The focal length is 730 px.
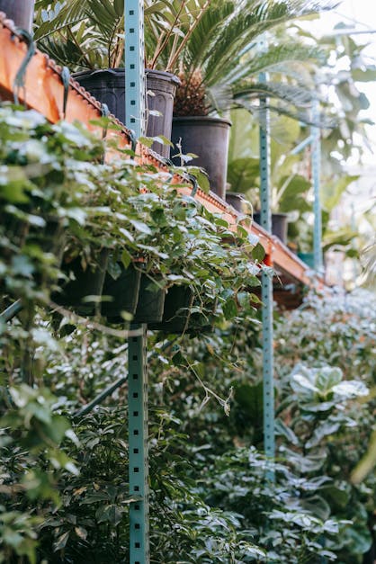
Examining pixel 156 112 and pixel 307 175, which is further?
pixel 307 175

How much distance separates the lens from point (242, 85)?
342cm

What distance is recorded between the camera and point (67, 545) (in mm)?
2012

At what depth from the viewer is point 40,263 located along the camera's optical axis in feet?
3.62

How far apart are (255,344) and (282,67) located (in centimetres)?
165

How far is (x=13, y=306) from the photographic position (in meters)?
1.43

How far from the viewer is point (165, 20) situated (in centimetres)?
258

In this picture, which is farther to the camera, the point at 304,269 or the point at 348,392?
the point at 304,269

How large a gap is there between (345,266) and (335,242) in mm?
5502

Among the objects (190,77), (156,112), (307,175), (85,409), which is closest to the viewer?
(156,112)

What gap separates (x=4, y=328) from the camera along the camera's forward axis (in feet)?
3.34

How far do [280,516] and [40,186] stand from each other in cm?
213

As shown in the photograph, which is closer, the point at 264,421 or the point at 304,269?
the point at 264,421

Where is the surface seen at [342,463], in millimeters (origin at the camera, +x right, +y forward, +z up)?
(953, 4535, -1123)

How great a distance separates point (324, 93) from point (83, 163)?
5515mm

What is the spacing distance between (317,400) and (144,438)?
2306 millimetres

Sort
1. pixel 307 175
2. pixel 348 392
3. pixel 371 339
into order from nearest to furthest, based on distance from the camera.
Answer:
pixel 348 392 → pixel 371 339 → pixel 307 175

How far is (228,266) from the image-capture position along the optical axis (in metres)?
1.88

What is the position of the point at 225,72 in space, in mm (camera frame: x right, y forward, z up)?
(164, 3219, 919)

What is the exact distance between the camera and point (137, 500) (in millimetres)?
1754

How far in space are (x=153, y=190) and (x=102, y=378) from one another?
269 cm

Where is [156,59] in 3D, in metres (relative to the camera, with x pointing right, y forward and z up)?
(-0.10, 2.41, 0.73)

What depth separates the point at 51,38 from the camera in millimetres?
2375
